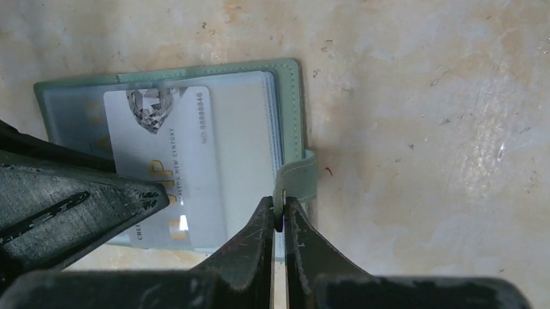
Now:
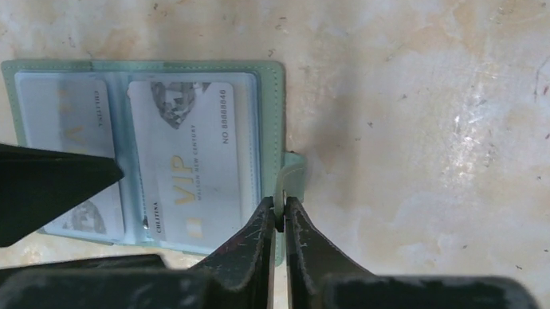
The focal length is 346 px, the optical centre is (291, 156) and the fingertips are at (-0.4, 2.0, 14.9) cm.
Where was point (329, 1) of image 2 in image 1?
[376, 25]
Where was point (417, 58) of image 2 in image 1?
[462, 84]
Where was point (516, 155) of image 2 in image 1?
out of view
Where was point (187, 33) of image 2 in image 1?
[234, 52]
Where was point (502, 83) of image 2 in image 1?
[548, 111]
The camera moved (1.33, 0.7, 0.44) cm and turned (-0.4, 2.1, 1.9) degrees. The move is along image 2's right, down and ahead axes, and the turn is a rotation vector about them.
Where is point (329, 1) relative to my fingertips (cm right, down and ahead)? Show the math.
Match in image 1: (376, 25)
Lens distortion: small
With the camera's turn undone = (376, 25) rotated by (0.4, -2.1, -1.9) degrees = (358, 21)
Disparity in x = 358 - 329 = 29 px
Pixels from centre = 358 - 291 = 67 px
Depth = (focal length * move right - pixels from centre * move ahead) / disparity = (346 * 1.33 - 67 * 0.44) / 29 = (460.18 - 29.48) / 29 = 430.7 / 29 = 14.9 cm
Right of the camera = (x - centre x) * depth / focal length = (329 - 291) * 14.9 / 346 = 1.6 cm
Down from the camera = (y - centre y) * depth / focal length = (1 - 156) * 14.9 / 346 = -6.7 cm
Offset = (right, down, depth) - fingertips = (1.6, -6.7, 14.9) - (-0.4, 2.0, 14.9) = (2.0, -8.7, 0.0) cm
Between the fingers? no
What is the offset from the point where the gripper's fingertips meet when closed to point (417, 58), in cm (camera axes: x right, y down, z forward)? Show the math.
Match in image 1: (462, 84)
Lens distortion: small
With the camera's turn undone = (462, 84) rotated by (0.4, -2.1, -1.9) degrees = (444, 77)
Disparity in x = 444 - 417 = 27 px
Pixels from centre = 444 - 291 = 153 px
Depth = (focal length * move right - pixels from centre * move ahead) / disparity = (346 * 1.33 - 153 * 0.44) / 27 = (460.18 - 67.32) / 27 = 392.86 / 27 = 14.6 cm
Right of the camera = (x - centre x) * depth / focal length = (417 - 291) * 14.6 / 346 = 5.3 cm
Down from the camera = (y - centre y) * depth / focal length = (58 - 156) * 14.6 / 346 = -4.1 cm
Offset = (right, down, depth) - fingertips = (5.3, -4.1, 14.6) - (-0.4, 2.0, 14.9) = (5.7, -6.1, -0.3) cm
Between the fingers? no
